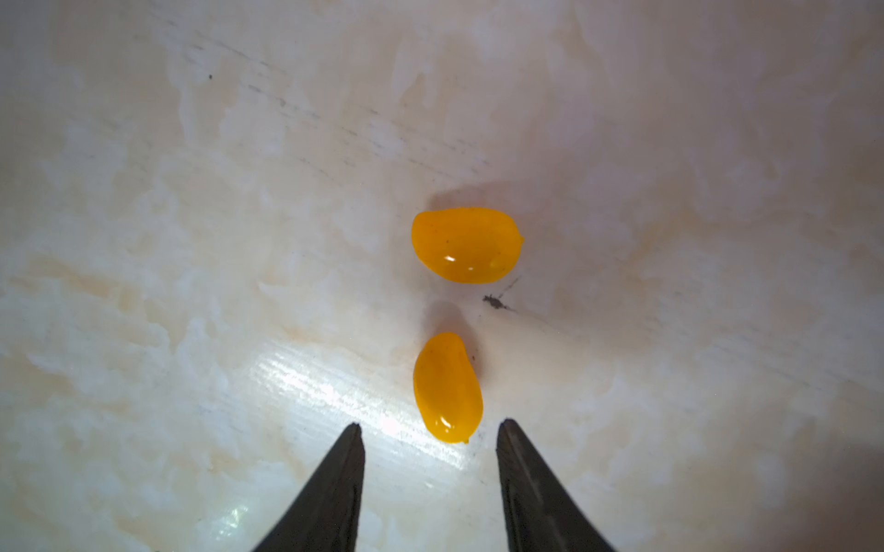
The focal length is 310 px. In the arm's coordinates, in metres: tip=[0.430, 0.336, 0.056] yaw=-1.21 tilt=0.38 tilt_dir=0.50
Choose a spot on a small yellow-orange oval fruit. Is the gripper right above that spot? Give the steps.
Small yellow-orange oval fruit: pixel (468, 240)
Going straight down, the gripper lands at: (436, 408)
Offset right in the picture ≈ 0.010 m
Offset up in the picture ≈ 0.058 m
Picture right, in the arm's axes = (cos(yaw), sin(yaw)) = (cos(-1.21), sin(-1.21)) = (0.353, -0.936)
Picture up, in the arm's axes = (-sin(yaw), cos(yaw)) = (0.936, 0.353)
Move = offset right × picture right + offset up × picture up = 0.010 × (0.353, -0.936) + 0.058 × (0.936, 0.353) = (0.058, 0.011) m
Goal = tip + move = (0.430, 0.336) + (0.058, 0.011) = (0.488, 0.347) m
Distance to move = √(0.058² + 0.011²) = 0.059 m
Lined up (within 0.02 m)? 0.059 ≥ 0.02, so no
